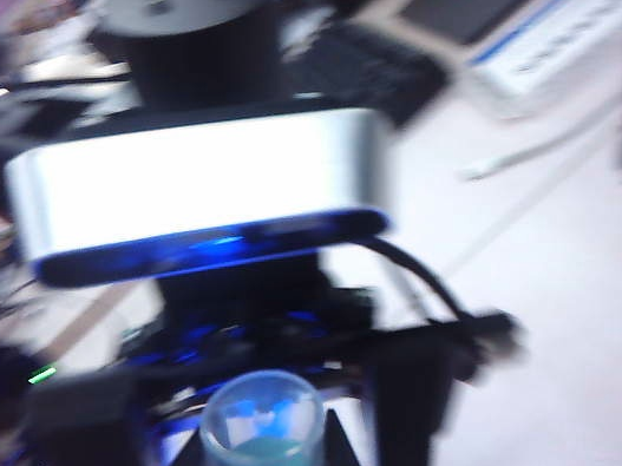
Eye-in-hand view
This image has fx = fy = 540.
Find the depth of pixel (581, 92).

40.7 cm

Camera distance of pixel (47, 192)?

9.0 cm

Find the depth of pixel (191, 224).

9.0 cm

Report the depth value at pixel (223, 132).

9.4 cm

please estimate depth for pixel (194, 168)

9.2 cm

